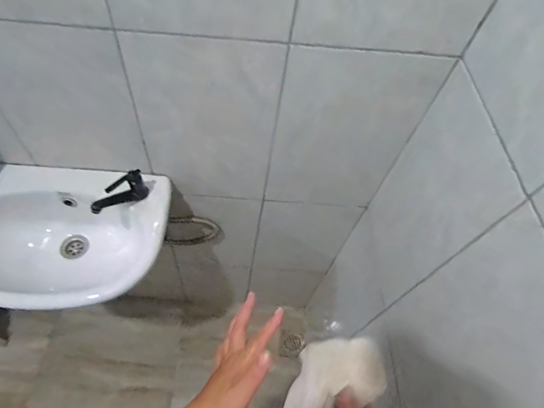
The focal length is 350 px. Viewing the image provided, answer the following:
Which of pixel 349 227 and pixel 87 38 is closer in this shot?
pixel 87 38

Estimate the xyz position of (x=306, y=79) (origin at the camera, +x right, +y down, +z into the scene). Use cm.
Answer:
(5.1, -19.2, 54.9)

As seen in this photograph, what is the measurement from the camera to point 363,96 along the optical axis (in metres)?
0.582

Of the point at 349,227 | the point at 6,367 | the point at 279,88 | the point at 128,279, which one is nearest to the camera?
the point at 279,88

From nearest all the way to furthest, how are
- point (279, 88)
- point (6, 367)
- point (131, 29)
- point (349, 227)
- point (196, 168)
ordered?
1. point (131, 29)
2. point (279, 88)
3. point (196, 168)
4. point (349, 227)
5. point (6, 367)

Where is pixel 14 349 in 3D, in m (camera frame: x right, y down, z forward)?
(-0.905, 0.511, 1.171)

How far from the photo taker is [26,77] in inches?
22.02

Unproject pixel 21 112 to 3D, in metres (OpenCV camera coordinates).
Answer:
(-0.461, -0.169, 0.613)

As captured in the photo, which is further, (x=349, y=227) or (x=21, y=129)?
(x=349, y=227)

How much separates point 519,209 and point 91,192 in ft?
2.412

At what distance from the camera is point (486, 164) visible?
0.443 meters

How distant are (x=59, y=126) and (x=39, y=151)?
0.074m

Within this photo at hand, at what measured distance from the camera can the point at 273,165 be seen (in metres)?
0.702

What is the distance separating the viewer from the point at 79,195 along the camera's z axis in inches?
28.36

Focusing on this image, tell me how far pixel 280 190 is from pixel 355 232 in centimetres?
23.8

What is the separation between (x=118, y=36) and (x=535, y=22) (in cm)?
49.8

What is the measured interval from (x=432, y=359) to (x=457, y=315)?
0.084 m

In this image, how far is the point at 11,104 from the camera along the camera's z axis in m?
0.594

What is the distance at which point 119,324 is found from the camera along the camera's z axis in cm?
126.3

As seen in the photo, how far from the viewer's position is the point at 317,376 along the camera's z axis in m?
0.437

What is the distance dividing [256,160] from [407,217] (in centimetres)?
29.4

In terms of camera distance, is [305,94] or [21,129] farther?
[21,129]

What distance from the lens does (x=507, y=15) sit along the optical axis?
43.7 centimetres
